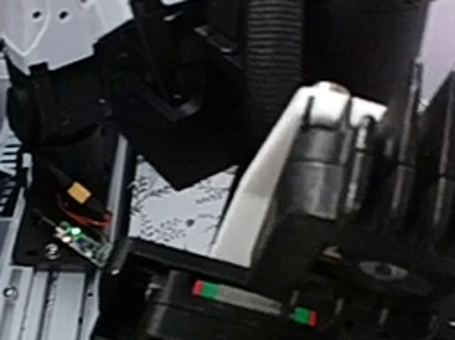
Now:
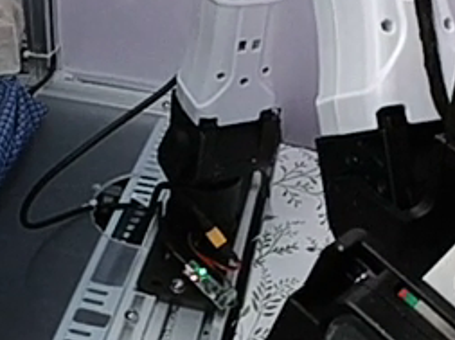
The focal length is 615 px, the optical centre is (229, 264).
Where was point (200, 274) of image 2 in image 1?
[73, 234]
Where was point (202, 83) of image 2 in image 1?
[22, 28]
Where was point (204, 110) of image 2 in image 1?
[30, 57]
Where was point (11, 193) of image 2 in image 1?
out of view
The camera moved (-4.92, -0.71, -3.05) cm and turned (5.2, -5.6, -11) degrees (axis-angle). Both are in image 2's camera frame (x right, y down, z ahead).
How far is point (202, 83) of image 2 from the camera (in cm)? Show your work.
In image 1: (22, 28)
Lens distortion: too large to triangulate
Depth ≈ 41.5 cm
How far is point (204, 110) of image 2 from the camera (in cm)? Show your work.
In image 1: (30, 57)
Lens distortion: too large to triangulate
Depth ≈ 42.5 cm
